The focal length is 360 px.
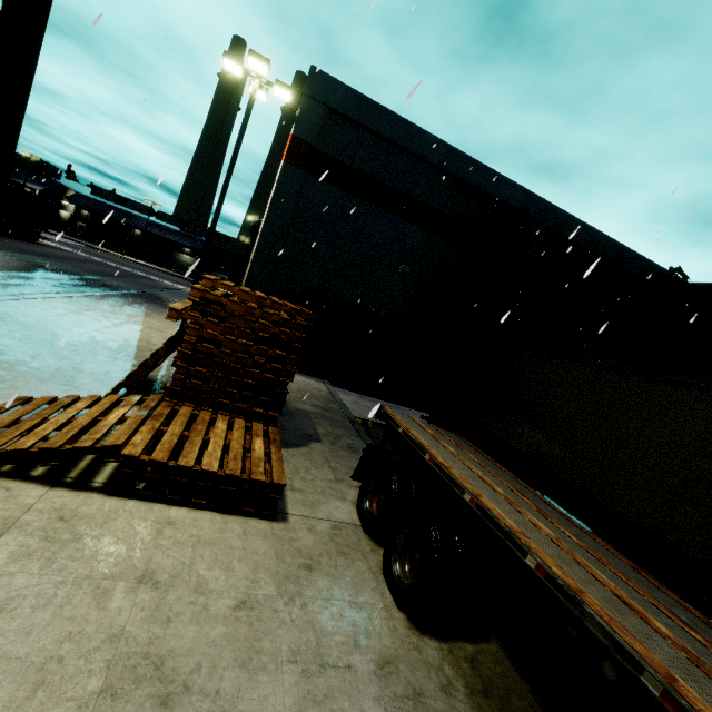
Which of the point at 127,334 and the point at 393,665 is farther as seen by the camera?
the point at 127,334

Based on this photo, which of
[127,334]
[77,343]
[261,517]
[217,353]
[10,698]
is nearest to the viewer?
[10,698]

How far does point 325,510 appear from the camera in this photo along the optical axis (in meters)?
5.38

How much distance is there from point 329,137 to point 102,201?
7647 cm

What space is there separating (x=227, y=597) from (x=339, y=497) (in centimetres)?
271

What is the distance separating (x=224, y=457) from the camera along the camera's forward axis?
5211 mm

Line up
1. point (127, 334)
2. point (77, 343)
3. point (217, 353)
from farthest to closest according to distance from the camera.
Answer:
point (127, 334) → point (77, 343) → point (217, 353)

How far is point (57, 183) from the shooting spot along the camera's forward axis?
202 ft

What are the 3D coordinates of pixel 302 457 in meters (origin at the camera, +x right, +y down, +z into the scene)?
(-1.04, 1.97, 6.89)

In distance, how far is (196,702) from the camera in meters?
2.47

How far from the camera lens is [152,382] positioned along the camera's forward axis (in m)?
8.03

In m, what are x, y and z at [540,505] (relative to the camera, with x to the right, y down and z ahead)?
(2.56, 2.08, 4.94)

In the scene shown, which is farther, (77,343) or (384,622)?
(77,343)

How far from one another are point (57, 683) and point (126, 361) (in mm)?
7741

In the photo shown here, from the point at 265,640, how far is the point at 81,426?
333 cm

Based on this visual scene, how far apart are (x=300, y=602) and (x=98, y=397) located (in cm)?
434

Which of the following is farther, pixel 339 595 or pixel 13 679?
pixel 339 595

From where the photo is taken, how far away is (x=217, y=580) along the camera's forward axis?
11.5ft

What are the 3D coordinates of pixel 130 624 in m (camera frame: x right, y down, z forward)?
(-1.79, 2.13, 2.82)

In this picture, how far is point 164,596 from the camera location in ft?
10.3

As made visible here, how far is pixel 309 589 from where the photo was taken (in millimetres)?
3807

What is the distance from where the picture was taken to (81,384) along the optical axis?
21.9 ft

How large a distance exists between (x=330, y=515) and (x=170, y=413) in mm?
3184
